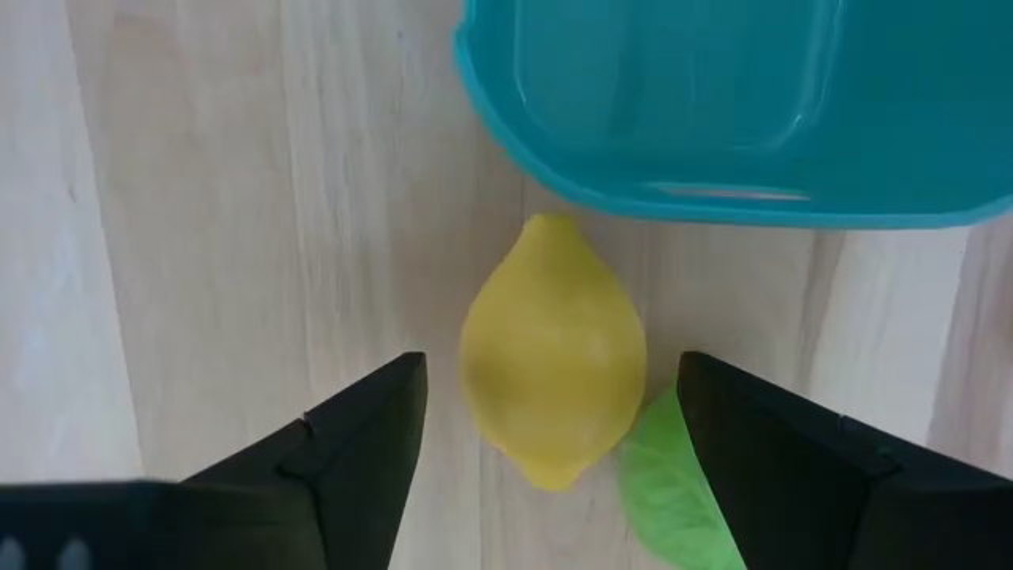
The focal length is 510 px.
<question>Which half of the photo should I crop off to keep the lime green produce at x=670, y=504, left or right?
A) right B) left</question>
<answer>B) left</answer>
<question>When the lime green produce at x=670, y=504 is dragged toward the photo's centre, which side of it leads, right or left?
A) right B) left</question>
<answer>B) left</answer>
